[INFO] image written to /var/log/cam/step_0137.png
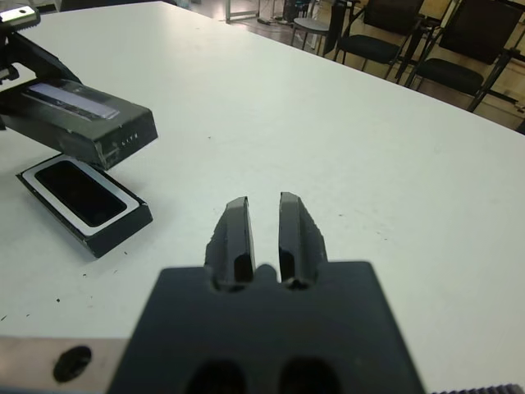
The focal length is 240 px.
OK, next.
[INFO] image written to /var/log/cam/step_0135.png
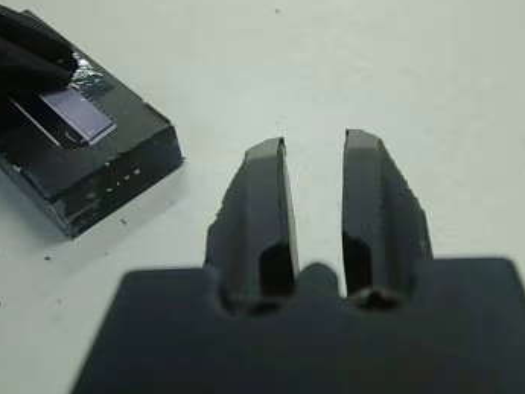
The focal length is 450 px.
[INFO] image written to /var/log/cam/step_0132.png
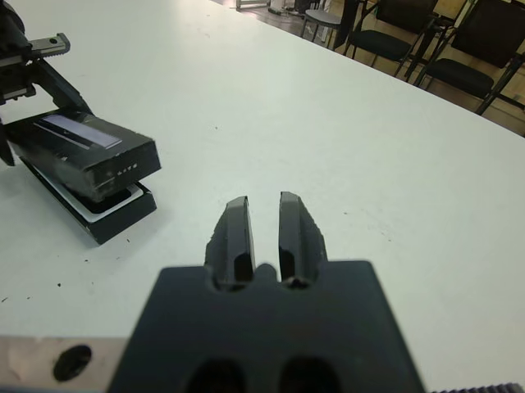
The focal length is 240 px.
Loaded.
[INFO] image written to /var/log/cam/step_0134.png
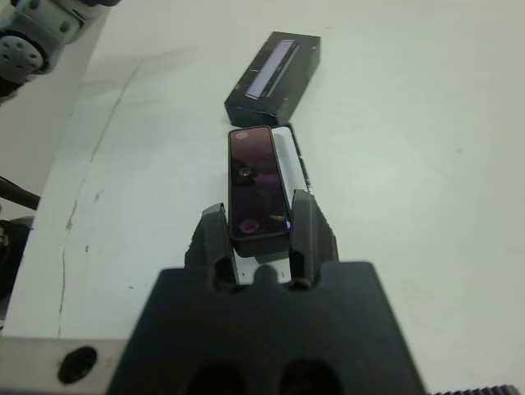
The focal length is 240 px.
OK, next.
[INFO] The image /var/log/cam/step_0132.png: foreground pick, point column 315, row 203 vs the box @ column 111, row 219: the box @ column 111, row 219
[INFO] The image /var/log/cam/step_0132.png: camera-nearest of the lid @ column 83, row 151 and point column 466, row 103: the lid @ column 83, row 151
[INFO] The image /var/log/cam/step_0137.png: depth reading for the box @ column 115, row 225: 17.9 centimeters
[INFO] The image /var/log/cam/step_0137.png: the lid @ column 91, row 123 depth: 16.6 centimeters
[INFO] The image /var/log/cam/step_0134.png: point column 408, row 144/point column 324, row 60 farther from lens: point column 324, row 60
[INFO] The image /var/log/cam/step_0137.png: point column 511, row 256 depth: 23.6 centimeters
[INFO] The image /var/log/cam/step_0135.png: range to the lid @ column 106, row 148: 18.9 centimeters
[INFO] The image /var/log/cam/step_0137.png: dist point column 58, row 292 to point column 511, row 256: 39.0 centimeters
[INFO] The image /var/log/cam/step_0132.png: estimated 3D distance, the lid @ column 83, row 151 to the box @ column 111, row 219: 5.0 centimeters
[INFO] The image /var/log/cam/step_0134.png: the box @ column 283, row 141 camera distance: 20.0 centimeters
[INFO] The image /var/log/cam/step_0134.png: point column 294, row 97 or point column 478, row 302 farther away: point column 294, row 97
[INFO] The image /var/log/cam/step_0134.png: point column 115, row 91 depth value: 31.6 centimeters
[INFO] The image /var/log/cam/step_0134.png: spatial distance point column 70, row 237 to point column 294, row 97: 23.6 centimeters
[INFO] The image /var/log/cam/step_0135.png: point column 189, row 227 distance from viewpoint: 19.5 centimeters
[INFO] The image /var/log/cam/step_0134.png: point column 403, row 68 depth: 25.3 centimeters
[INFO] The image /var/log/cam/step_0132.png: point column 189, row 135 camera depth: 28.6 centimeters
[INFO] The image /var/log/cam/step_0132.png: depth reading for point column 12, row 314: 14.3 centimeters
